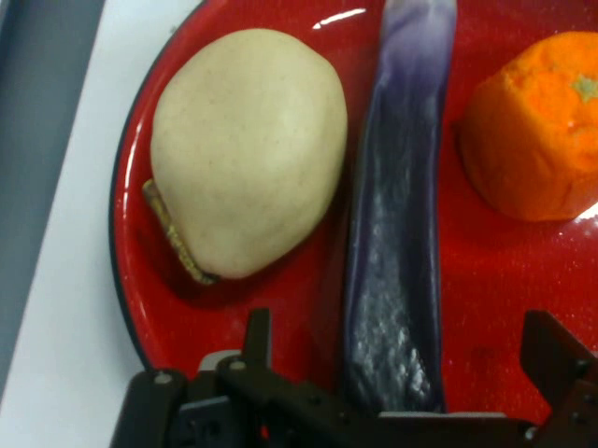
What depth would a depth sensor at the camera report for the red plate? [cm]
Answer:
about 22.7 cm
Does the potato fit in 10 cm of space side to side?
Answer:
yes
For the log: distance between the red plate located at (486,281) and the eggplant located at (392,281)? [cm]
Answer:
about 5.1 cm
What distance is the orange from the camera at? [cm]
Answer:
about 19.3 cm
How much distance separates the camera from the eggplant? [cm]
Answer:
about 19.9 cm
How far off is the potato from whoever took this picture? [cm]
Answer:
about 19.4 cm
